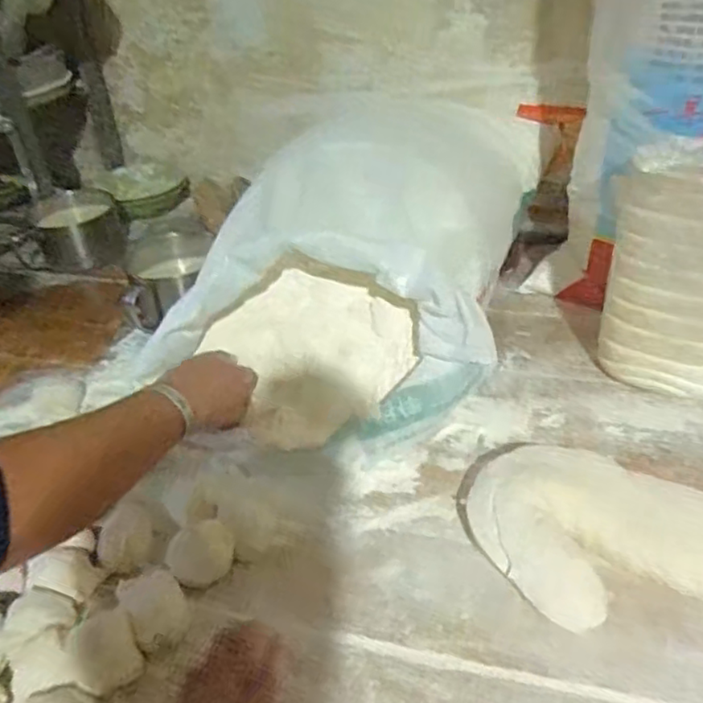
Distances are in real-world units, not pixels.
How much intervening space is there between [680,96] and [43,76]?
0.979m

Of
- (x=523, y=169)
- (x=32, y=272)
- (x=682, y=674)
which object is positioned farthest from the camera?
(x=32, y=272)

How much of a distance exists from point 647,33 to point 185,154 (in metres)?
0.854

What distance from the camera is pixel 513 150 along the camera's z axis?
3.212 feet

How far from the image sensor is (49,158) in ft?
3.603

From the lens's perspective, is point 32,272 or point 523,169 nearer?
point 523,169

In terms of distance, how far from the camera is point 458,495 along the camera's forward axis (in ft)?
1.998

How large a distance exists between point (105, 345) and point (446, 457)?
495 millimetres

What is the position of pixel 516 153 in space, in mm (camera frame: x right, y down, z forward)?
(252, -302, 982)

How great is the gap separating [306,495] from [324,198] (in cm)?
33.4

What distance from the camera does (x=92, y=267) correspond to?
1.061 meters

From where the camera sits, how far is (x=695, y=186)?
22.40 inches

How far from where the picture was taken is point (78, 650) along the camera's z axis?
48.2 centimetres

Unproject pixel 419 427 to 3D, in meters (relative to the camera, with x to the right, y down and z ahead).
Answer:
(0.065, 0.072, 0.613)

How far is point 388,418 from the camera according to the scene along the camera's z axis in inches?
24.14

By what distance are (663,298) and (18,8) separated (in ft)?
3.396

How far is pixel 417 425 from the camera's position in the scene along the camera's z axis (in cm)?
61.3

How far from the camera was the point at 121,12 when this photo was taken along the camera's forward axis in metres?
1.152

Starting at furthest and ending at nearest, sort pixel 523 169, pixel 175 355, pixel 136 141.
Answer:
pixel 136 141, pixel 523 169, pixel 175 355

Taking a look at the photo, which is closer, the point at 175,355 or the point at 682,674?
the point at 682,674

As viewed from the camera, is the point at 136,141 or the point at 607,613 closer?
the point at 607,613

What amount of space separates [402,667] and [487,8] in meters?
0.915

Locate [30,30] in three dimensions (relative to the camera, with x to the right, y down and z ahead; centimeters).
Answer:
(-52.3, -52.3, 105.3)
